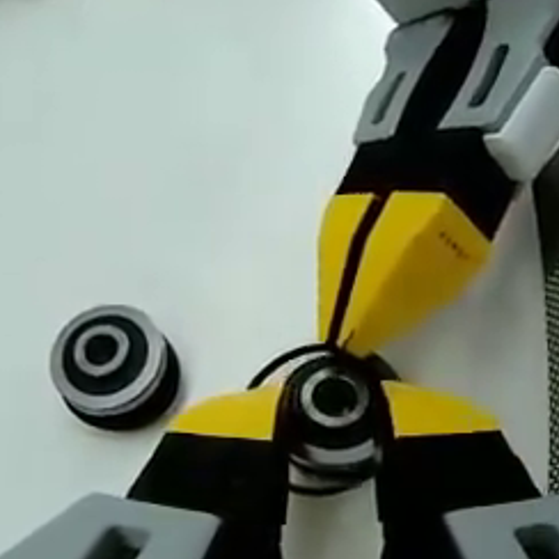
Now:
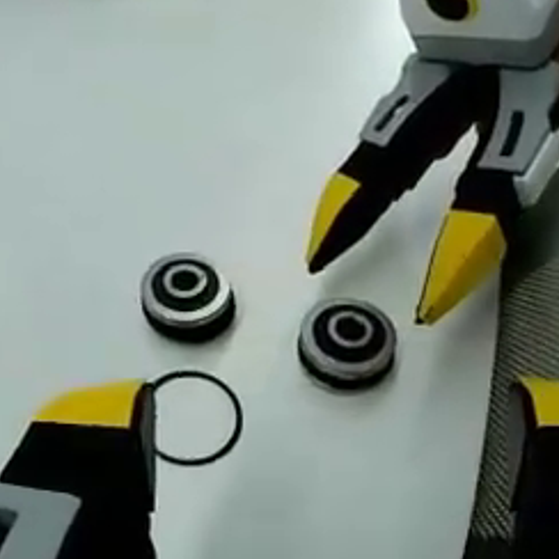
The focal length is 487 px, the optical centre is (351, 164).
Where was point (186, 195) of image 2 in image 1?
[117, 219]
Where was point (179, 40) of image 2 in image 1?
[119, 30]
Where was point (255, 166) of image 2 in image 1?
[201, 165]
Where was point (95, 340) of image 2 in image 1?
[17, 432]
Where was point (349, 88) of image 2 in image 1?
[315, 48]
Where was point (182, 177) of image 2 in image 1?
[112, 196]
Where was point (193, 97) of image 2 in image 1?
[130, 92]
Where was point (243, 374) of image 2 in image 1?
hidden
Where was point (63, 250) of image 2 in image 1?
out of view
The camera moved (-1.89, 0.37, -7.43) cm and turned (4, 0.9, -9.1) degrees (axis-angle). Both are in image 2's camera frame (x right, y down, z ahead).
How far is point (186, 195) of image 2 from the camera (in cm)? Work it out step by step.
Same point in image 1: (117, 219)
Lens distortion: too large to triangulate
Depth ≈ 28.3 cm
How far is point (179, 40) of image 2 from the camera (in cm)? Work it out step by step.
Same point in image 1: (119, 30)
Lens distortion: too large to triangulate
Depth ≈ 48.1 cm
